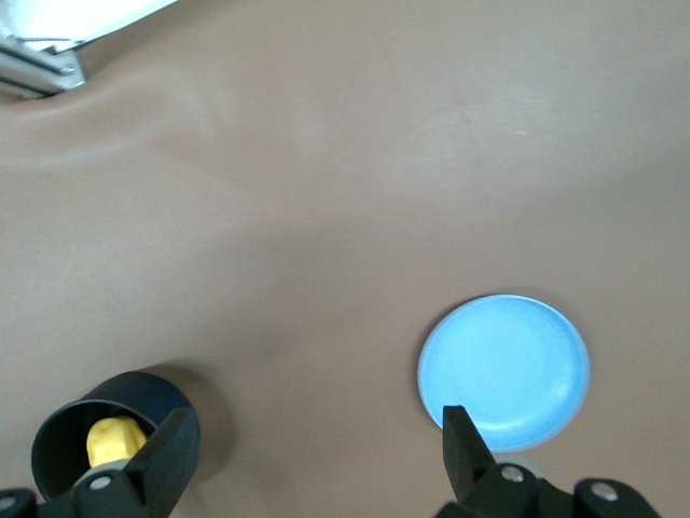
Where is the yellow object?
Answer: Inside the dark cup-like container.
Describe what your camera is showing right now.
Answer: A plain brownish surface fills most of the view, with a round blue plate on the right and a dark cup-like container holding something yellow at the lower left. Black gripper fingers reach in from the bottom edge, and a metal piece next to something bright white shows in the top left corner.
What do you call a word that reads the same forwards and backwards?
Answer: A palindrome.
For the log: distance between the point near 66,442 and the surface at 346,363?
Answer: 14.3 inches
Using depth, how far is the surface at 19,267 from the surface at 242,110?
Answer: 14.0 inches
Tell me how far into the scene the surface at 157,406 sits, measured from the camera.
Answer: 19.2 inches
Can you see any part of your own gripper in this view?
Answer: Yes, its black fingers are visible.
